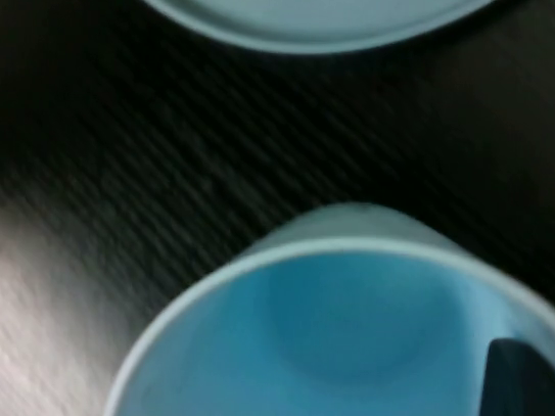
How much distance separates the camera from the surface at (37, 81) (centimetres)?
22.2 cm
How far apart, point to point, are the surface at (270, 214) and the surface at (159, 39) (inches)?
2.8 in
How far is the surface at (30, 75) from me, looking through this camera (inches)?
8.8 in
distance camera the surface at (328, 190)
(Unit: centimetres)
19.8 cm
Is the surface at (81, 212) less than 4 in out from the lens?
No
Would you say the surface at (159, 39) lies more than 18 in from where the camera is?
No
